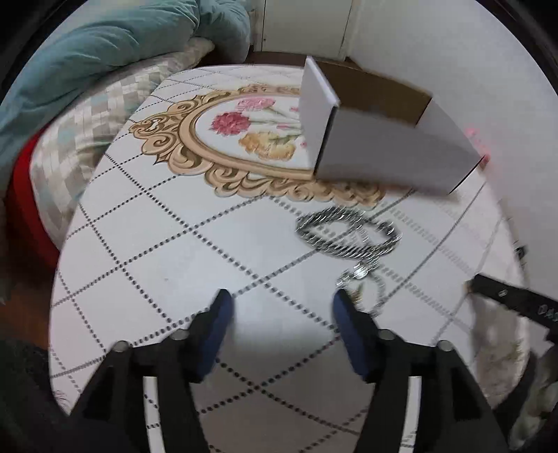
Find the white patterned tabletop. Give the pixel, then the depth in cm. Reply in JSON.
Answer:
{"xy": [157, 244], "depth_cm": 13.8}

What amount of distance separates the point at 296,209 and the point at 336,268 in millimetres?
53

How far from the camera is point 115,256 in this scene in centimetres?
12.9

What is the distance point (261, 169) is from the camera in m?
0.178

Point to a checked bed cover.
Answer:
[80, 139]

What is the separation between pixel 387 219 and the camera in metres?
0.169

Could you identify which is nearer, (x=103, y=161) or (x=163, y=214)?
(x=163, y=214)

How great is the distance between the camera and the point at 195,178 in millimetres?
167

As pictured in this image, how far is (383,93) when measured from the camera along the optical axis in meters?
0.198

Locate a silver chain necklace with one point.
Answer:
(349,233)

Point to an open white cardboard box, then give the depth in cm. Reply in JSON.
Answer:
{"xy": [394, 146], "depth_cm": 14.2}

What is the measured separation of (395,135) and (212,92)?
0.245 metres

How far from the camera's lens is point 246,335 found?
119mm

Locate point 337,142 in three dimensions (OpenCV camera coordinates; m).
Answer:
(0.041, -0.069, 0.142)

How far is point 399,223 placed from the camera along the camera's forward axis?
6.63 inches

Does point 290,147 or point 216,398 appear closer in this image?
point 216,398

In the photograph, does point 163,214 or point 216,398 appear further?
point 163,214

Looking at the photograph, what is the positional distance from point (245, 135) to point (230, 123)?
30mm

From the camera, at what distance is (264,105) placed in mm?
229

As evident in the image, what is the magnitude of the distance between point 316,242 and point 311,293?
0.122 feet

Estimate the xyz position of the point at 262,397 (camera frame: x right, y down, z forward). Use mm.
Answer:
(-11, 97, 102)
